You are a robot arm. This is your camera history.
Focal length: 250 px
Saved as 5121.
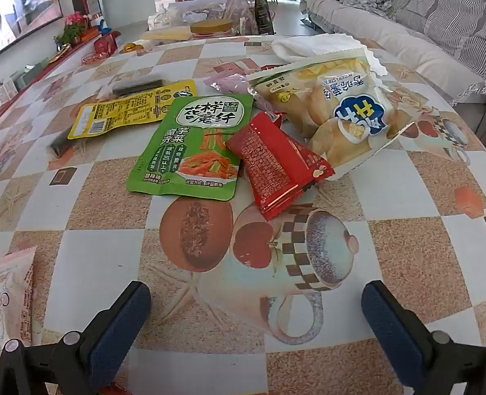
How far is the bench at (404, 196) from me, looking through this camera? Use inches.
5.3
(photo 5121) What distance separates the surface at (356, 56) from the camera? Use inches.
6.0
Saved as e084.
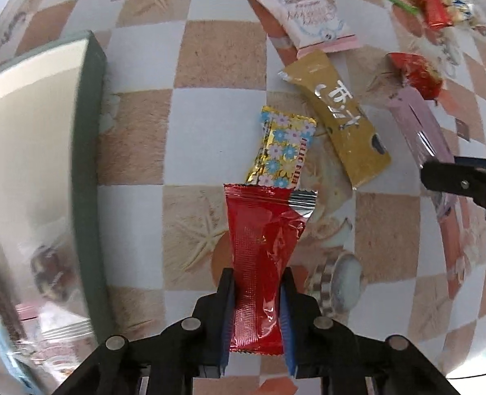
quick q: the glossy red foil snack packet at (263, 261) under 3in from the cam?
no
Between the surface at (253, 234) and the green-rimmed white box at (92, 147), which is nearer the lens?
surface at (253, 234)
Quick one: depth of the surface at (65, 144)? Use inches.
5.4
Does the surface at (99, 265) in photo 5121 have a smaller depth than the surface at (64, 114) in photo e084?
yes
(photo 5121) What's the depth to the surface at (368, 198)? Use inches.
5.3
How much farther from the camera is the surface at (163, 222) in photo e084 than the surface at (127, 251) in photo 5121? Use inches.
1.0
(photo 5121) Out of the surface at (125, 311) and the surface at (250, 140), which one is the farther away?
surface at (250, 140)
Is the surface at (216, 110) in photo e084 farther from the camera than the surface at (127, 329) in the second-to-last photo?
yes
